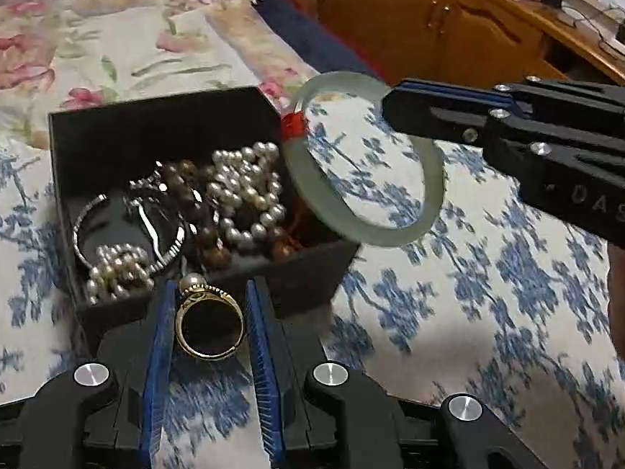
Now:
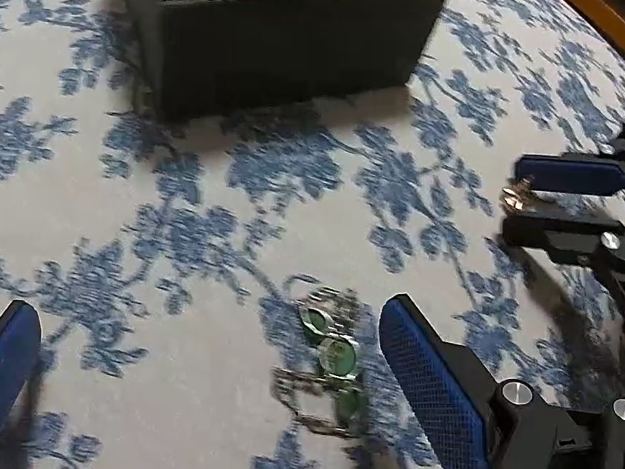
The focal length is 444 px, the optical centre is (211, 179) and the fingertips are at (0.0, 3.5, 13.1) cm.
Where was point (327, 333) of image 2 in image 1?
out of view
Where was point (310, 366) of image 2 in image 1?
out of view
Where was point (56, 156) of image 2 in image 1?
[8, 391]
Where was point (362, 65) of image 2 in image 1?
[279, 301]
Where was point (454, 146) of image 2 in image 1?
[368, 366]
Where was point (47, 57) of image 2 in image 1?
out of view
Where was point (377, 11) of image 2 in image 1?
[290, 272]
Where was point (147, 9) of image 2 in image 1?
[69, 265]
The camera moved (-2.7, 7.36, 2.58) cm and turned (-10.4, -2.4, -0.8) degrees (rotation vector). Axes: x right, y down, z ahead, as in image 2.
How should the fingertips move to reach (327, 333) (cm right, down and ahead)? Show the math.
Match in image 1: out of view, so can't triangulate
Depth ≈ 13.2 cm
Right of the camera ≈ 3.7 cm
Down from the camera ≈ 4.9 cm
Offset = (right, down, depth) − fingertips = (3.7, 4.9, 13.2) − (0.0, 3.5, 13.1) = (3.7, 1.4, 0.1) cm
Between the fingers? maybe
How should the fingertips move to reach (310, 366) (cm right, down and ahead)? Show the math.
Match in image 1: out of view, so can't triangulate
Depth ≈ 12.6 cm
Right of the camera ≈ 3.1 cm
Down from the camera ≈ 5.7 cm
Offset = (right, down, depth) − fingertips = (3.1, 5.7, 12.6) − (0.0, 3.5, 13.1) = (3.1, 2.2, -0.5) cm
Between the fingers? no
